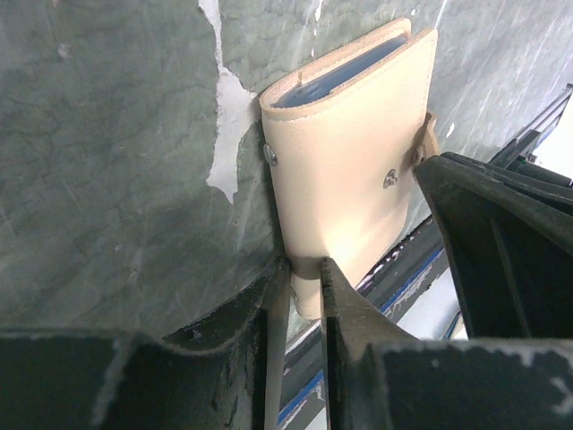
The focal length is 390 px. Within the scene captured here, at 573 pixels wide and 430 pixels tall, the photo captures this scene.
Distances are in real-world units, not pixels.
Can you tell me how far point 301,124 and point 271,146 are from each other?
12 millimetres

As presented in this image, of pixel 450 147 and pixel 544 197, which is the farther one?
pixel 450 147

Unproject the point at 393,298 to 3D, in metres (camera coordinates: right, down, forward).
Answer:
(0.086, 0.067, 0.304)

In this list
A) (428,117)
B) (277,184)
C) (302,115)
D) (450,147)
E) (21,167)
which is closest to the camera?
(21,167)

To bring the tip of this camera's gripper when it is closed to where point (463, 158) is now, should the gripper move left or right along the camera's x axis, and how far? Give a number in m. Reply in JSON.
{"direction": "right", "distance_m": 0.060}

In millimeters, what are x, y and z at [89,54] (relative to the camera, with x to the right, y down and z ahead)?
(-36, -30, 74)

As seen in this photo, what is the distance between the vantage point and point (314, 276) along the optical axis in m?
0.15

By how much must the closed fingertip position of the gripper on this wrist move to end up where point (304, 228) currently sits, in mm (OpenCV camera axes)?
(-1, -14, -18)

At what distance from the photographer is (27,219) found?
8.0 centimetres

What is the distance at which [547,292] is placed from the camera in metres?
0.11

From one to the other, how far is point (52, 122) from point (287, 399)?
208 mm

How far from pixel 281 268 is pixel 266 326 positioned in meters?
0.04

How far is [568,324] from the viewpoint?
10.9 cm

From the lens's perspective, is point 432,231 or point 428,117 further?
point 432,231

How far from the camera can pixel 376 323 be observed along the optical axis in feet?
0.27

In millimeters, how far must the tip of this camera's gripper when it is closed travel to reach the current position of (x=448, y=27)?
127

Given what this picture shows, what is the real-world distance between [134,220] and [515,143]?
440 mm

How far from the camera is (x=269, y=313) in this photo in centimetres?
9.5

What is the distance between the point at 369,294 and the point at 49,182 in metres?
0.22

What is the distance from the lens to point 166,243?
0.11 metres

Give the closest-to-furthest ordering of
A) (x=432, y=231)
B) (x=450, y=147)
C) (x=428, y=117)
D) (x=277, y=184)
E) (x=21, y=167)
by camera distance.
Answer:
(x=21, y=167) → (x=277, y=184) → (x=428, y=117) → (x=450, y=147) → (x=432, y=231)

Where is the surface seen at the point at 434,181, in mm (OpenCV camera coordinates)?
(55, -12, 139)

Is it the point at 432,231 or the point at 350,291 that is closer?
the point at 350,291

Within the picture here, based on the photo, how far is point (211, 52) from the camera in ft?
0.30

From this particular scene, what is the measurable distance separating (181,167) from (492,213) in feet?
0.32

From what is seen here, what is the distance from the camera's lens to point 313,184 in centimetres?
11.7

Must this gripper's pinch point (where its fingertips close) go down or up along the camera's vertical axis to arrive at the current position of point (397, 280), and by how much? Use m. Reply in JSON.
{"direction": "down", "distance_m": 0.034}
